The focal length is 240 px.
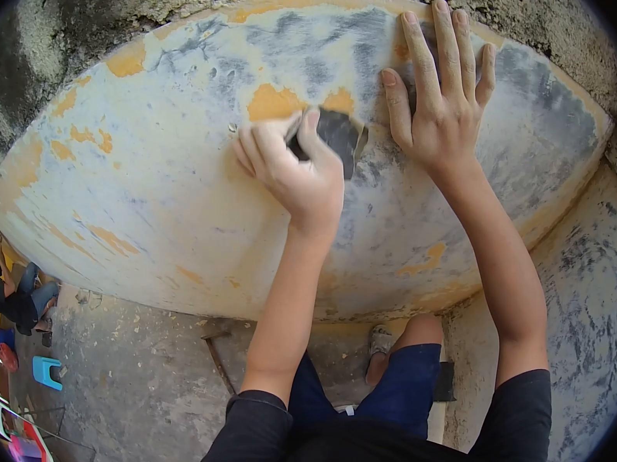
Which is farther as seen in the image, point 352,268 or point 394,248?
point 352,268

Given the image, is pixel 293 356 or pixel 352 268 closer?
pixel 293 356

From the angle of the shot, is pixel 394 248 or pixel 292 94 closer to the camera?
pixel 292 94

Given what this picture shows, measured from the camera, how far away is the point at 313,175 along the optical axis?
0.213 metres

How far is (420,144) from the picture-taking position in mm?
200

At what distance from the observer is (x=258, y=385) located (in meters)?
0.280

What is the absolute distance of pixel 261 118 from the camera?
0.224 m

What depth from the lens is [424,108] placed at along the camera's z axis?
6.71 inches

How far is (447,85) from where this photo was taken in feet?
0.502

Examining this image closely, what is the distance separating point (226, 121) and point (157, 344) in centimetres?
126.1

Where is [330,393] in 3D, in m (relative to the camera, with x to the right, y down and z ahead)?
(0.100, 0.700, 0.853)

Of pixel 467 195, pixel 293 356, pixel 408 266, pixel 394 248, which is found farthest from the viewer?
pixel 408 266

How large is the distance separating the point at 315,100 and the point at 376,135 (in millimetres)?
79

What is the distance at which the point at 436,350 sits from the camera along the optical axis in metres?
0.476

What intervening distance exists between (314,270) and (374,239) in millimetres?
186

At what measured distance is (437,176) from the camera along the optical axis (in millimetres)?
230

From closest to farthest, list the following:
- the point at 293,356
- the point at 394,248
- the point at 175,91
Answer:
the point at 175,91 < the point at 293,356 < the point at 394,248

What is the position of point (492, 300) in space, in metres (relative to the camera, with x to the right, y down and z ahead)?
(0.239, 0.089, 0.230)

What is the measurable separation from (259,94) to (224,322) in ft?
3.594

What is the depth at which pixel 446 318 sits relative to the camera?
90.7 cm

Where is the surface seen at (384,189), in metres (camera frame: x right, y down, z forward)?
(0.104, -0.057, 0.312)

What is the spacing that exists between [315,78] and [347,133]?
7.1 centimetres

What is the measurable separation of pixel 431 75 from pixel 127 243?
65.5 centimetres
